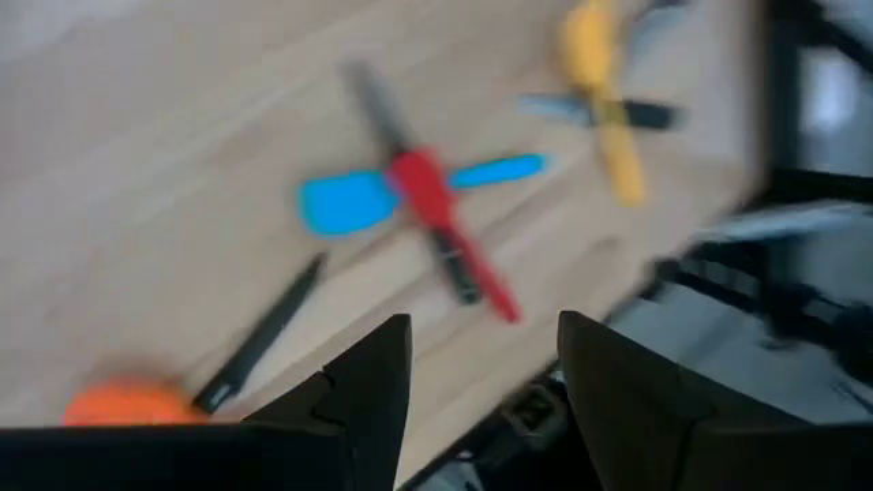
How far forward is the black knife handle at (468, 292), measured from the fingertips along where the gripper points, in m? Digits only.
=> 0.24
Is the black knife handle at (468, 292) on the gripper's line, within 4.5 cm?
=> No.
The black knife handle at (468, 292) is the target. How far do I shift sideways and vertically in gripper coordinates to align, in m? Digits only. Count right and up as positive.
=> [0.01, -0.11]
